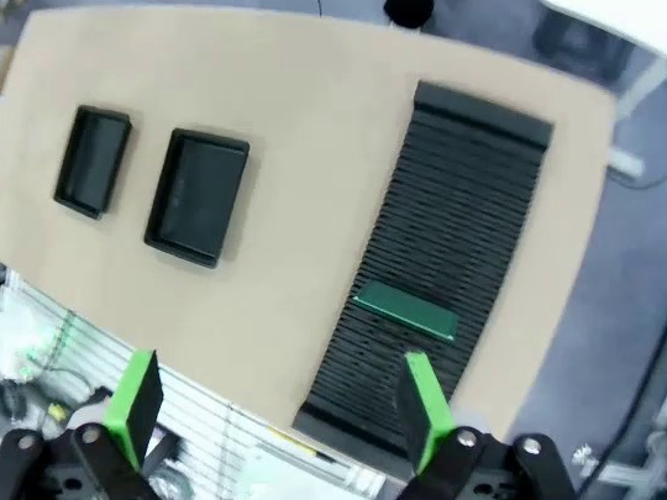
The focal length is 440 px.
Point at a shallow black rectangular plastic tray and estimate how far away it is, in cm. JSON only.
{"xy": [203, 163], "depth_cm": 67.2}
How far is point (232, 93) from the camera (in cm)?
65.5
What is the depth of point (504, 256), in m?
0.49
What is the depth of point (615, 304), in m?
1.14
